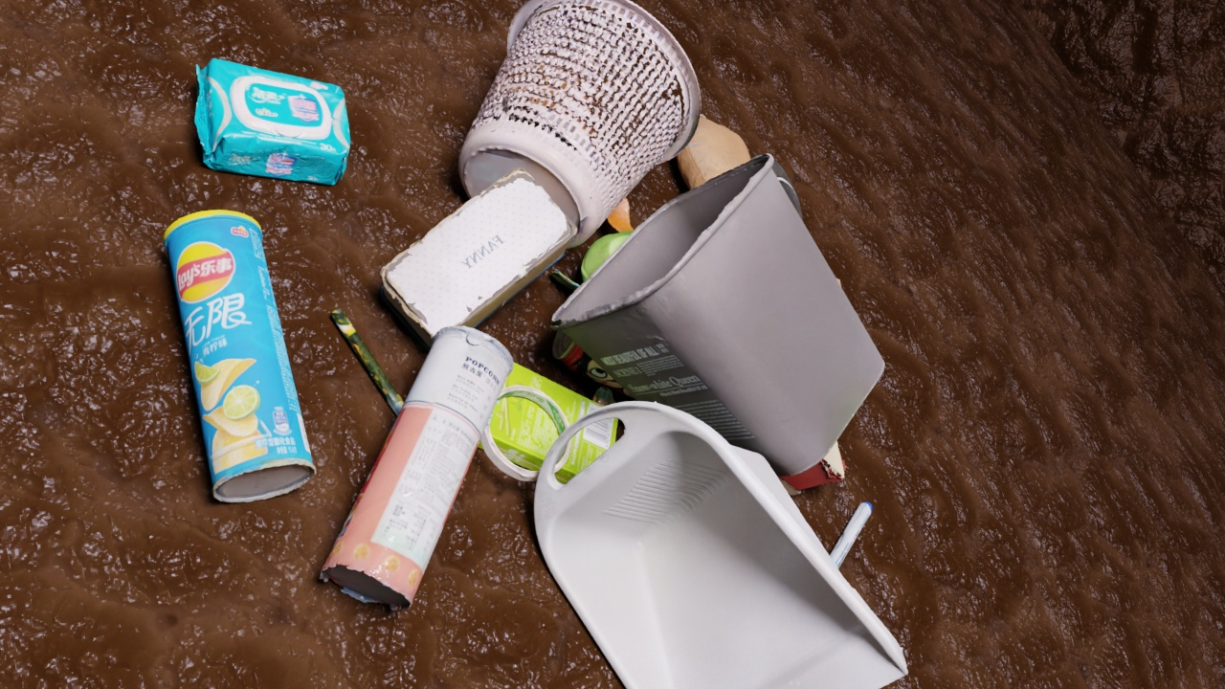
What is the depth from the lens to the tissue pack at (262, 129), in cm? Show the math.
Opposite edges: (194, 122), (348, 122)
Physical size parallel to the image plane ≈ 13.8 cm
Apparent size = 348 - 194 = 154 px
Focal length ≈ 880 px
Distance from the camera = focal length × physical size / apparent size = 880 × 13.8 / 154 = 78.9 cm
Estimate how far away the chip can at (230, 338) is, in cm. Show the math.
Opposite edges: (212, 209), (269, 498)
Physical size parallel to the image plane ≈ 21.8 cm
Apparent size = √((269 - 212)² + (498 - 209)²) = 295 px
Distance from the camera = focal length × physical size / apparent size = 880 × 21.8 / 295 = 65.0 cm
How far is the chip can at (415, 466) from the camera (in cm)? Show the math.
Opposite edges: (490, 335), (361, 601)
Physical size parallel to the image plane ≈ 22.7 cm
Apparent size = √((490 - 361)² + (601 - 335)²) = 296 px
Distance from the camera = focal length × physical size / apparent size = 880 × 22.7 / 296 = 67.5 cm
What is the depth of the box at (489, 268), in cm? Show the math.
Opposite edges: (403, 316), (552, 199)
Physical size parallel to the image plane ≈ 17.0 cm
Apparent size = √((552 - 403)² + (316 - 199)²) = 189 px
Distance from the camera = focal length × physical size / apparent size = 880 × 17.0 / 189 = 79.2 cm
